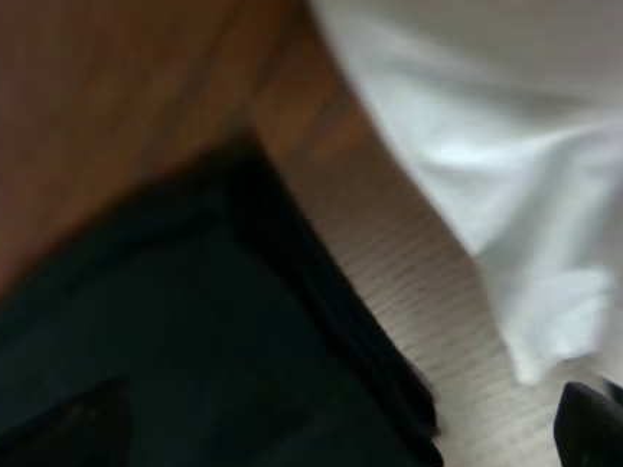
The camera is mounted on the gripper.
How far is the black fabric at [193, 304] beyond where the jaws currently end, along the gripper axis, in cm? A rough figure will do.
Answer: About 9 cm
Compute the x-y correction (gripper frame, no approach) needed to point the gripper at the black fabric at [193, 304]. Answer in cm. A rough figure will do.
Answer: Left 6 cm, down 3 cm
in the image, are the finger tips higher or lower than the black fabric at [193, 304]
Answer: Lower
